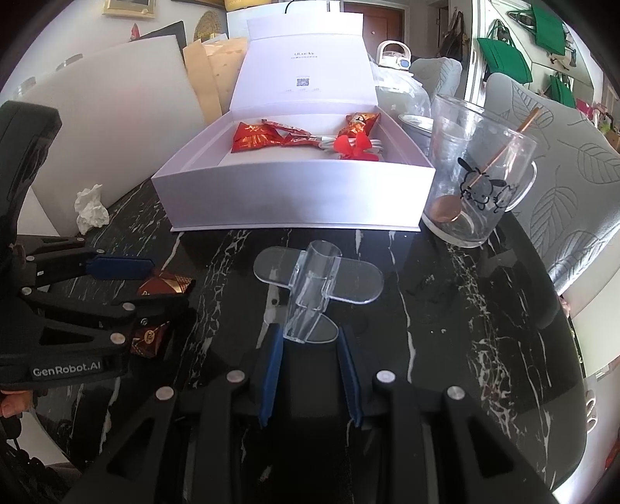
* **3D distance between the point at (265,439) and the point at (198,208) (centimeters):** 17.3
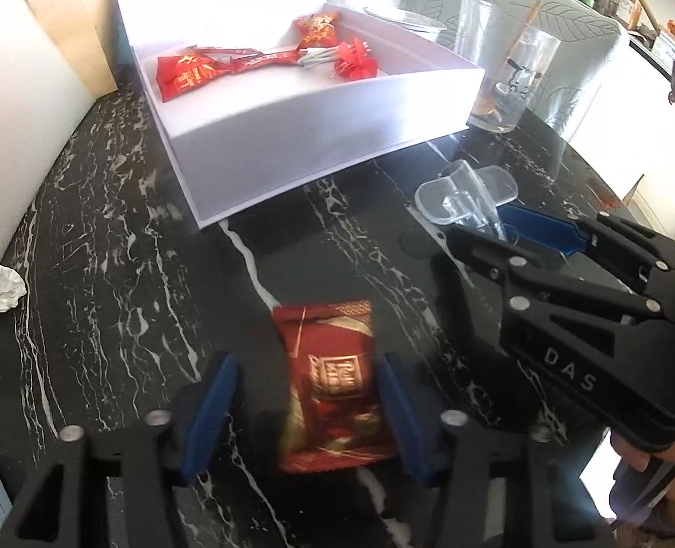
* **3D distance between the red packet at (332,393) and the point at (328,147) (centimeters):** 12.7
